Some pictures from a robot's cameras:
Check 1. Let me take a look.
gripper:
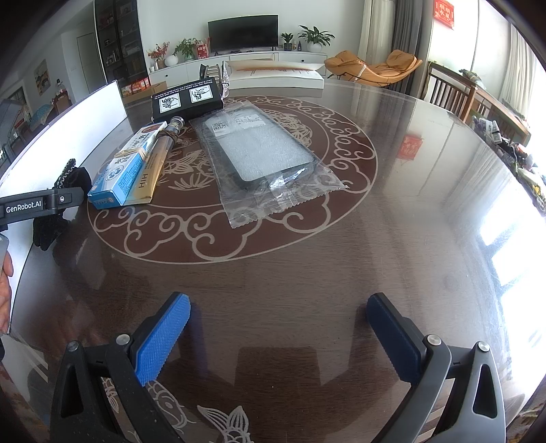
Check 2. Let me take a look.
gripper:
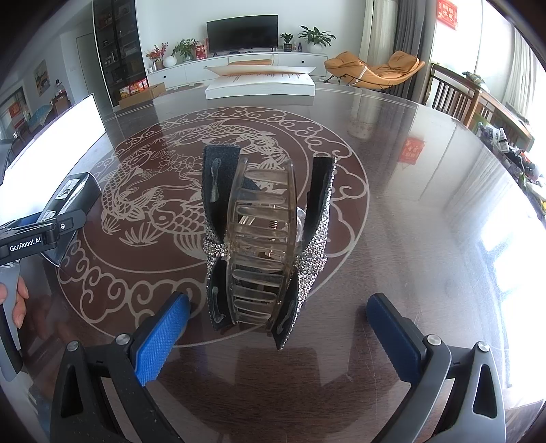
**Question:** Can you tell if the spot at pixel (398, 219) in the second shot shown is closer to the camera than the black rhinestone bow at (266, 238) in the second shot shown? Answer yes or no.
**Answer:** no

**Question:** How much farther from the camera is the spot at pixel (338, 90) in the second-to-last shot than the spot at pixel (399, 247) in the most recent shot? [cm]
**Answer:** 22 centimetres

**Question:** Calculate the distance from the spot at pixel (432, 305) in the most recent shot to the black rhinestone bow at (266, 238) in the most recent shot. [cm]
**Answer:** around 12 centimetres

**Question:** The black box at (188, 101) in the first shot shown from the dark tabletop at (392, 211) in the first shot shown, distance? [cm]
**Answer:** around 29 centimetres

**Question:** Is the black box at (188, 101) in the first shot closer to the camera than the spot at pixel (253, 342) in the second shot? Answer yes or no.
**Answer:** no

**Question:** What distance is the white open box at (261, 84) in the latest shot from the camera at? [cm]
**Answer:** around 31 centimetres

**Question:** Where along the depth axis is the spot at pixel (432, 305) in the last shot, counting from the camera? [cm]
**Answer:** around 11 centimetres

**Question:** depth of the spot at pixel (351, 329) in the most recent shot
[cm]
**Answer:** around 10 centimetres

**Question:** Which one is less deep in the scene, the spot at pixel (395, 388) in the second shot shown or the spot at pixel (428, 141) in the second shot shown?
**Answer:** the spot at pixel (395, 388) in the second shot shown

